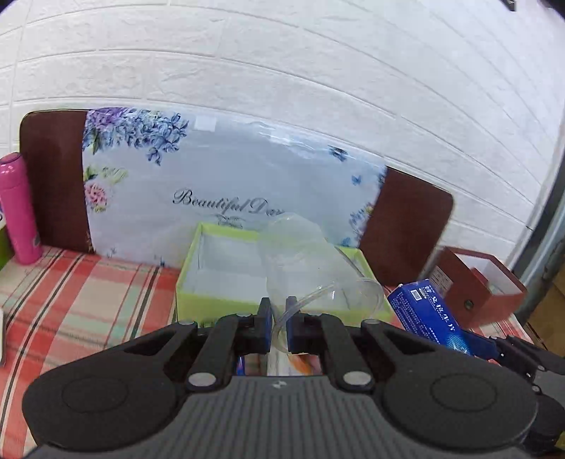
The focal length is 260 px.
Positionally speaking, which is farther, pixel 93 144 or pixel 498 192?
pixel 498 192

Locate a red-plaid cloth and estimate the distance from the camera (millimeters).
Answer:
[88, 300], 306 millimeters

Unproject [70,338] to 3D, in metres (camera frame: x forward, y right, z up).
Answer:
(0.246, -0.276, -0.131)

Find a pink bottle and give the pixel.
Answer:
(19, 211)

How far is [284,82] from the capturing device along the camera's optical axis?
0.33m

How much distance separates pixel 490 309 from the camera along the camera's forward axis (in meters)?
0.42

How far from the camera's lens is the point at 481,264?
619 millimetres

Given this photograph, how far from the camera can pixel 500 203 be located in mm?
521

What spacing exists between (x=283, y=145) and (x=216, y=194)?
121mm

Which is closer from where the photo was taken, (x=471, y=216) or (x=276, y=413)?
(x=276, y=413)

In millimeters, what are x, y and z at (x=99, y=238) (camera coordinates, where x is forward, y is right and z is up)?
(379, -313, 1)

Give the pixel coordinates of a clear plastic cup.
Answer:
(311, 268)

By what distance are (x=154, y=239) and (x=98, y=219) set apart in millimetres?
107

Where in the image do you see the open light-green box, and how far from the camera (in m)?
[226, 300], 0.275 m

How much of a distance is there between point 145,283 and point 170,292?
1.76 inches

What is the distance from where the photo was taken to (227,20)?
0.26 metres

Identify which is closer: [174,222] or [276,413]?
[276,413]

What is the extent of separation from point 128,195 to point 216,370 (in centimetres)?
37.2

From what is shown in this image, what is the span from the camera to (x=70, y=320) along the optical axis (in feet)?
0.87

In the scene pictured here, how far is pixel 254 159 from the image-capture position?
0.36 m

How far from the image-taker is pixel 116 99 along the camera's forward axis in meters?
0.29
